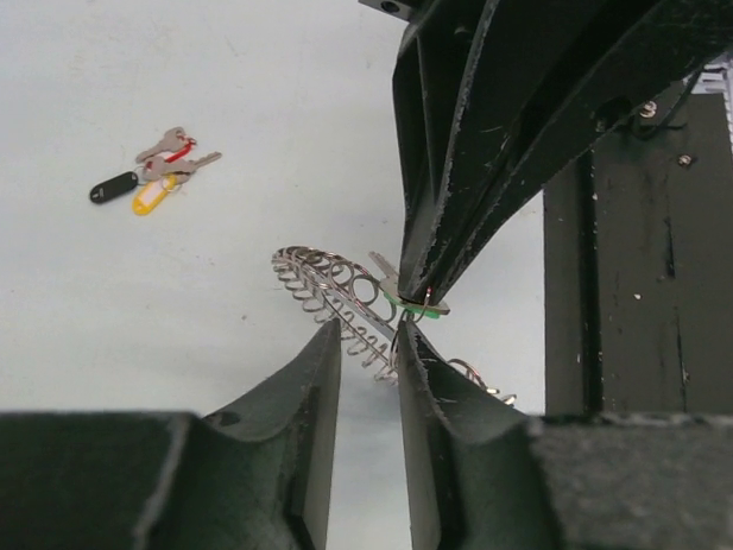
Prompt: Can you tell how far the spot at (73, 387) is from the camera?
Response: Close to 38.8 centimeters.

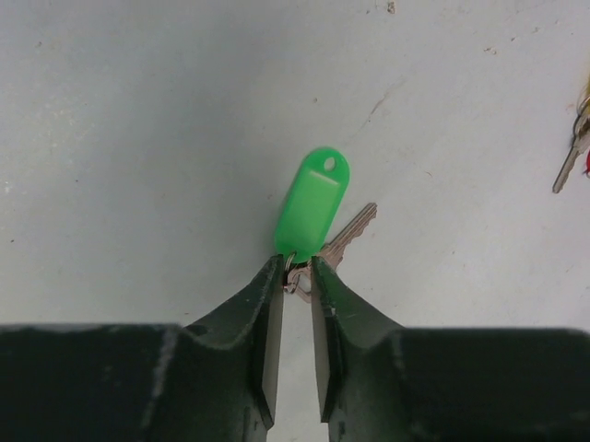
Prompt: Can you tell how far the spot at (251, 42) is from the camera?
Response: Close to 12.2 centimeters.

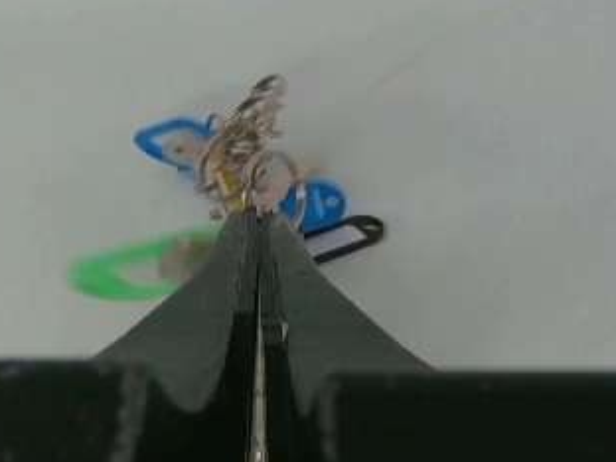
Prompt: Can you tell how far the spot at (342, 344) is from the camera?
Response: Close to 8.7 centimeters.

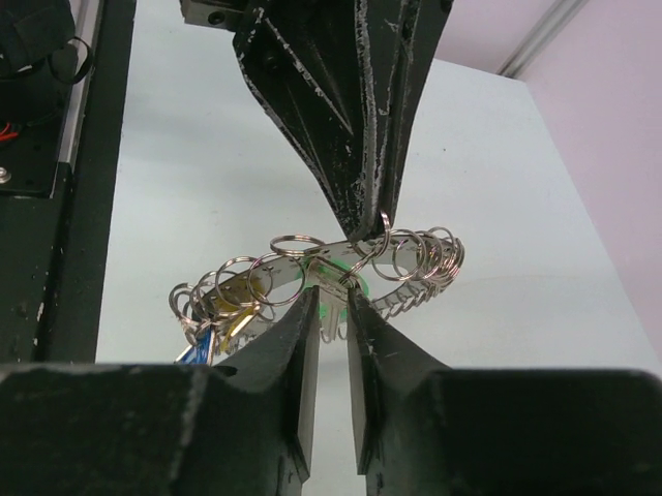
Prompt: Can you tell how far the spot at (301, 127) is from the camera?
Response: Close to 15.1 centimeters.

